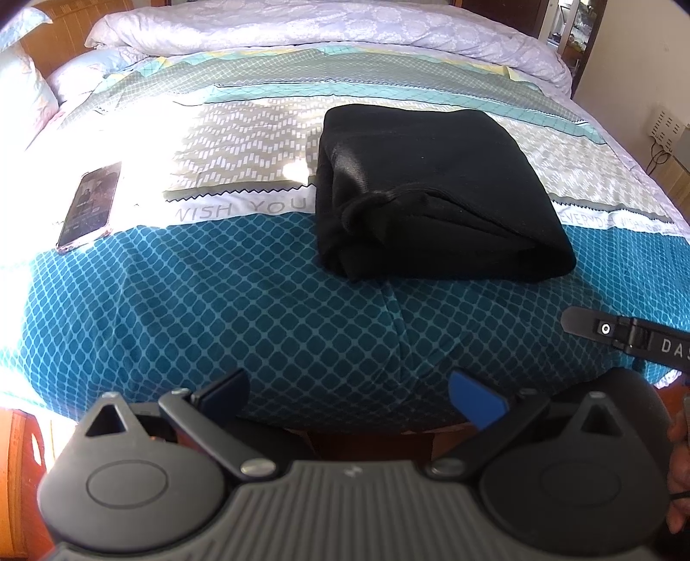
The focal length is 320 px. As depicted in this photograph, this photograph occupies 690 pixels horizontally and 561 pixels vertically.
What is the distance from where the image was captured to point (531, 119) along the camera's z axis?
1.804 ft

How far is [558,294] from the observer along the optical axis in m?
0.243

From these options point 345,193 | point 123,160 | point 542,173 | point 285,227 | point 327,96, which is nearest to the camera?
point 345,193

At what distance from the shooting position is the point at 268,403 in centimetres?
19.4

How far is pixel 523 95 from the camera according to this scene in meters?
0.646

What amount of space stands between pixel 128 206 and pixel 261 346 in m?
0.239

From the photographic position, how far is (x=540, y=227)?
22.1cm

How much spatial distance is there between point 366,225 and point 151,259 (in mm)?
185

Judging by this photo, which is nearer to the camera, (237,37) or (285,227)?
(285,227)

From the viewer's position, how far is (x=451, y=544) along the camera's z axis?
0.037 meters

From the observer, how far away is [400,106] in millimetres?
470

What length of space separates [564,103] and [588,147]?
0.388 m

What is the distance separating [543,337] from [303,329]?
0.597ft

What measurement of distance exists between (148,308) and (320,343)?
131mm

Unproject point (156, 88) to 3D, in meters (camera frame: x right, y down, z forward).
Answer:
(-0.409, -0.435, 0.469)

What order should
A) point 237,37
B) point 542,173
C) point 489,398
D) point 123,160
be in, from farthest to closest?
point 237,37 → point 542,173 → point 123,160 → point 489,398

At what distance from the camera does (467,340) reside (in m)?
0.213

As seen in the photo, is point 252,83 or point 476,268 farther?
point 252,83

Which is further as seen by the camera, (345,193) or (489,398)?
(345,193)

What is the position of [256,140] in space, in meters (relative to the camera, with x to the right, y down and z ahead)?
(-0.123, -0.200, 0.362)

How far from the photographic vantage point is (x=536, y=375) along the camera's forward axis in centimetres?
22.2

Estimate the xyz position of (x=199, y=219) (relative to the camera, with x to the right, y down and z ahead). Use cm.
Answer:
(-14.3, -7.3, 26.8)

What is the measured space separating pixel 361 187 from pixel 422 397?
0.147 meters
